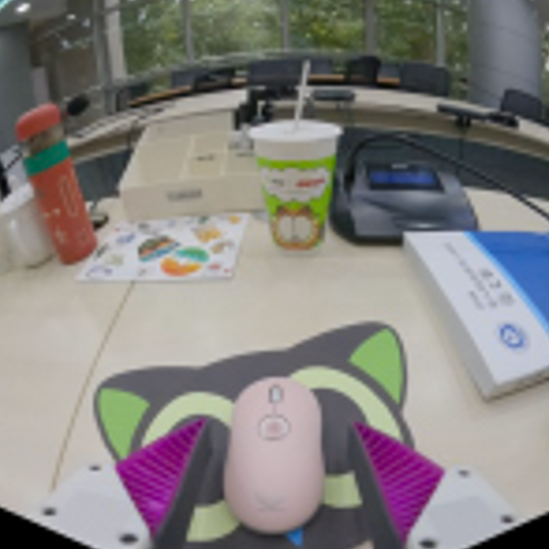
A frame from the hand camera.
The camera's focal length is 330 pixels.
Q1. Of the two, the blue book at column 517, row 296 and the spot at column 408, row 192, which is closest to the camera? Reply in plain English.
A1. Looking at the blue book at column 517, row 296 and the spot at column 408, row 192, what sits nearer the lens is the blue book.

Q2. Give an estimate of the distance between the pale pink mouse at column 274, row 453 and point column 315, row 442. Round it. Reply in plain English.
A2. Going straight from the pale pink mouse at column 274, row 453 to point column 315, row 442 covers 3 cm.

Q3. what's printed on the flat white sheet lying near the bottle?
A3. it has several colorful sticker-like pictures scattered across it.

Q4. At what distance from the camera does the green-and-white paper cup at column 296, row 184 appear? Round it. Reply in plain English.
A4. Looking through the camera, the green-and-white paper cup at column 296, row 184 is about 30 cm away.

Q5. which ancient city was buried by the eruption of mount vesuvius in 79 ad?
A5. pompeii was buried by that eruption, along with nearby towns like herculaneum.

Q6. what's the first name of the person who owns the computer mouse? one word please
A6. unknown

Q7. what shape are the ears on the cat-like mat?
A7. roughly triangular with rounded tips

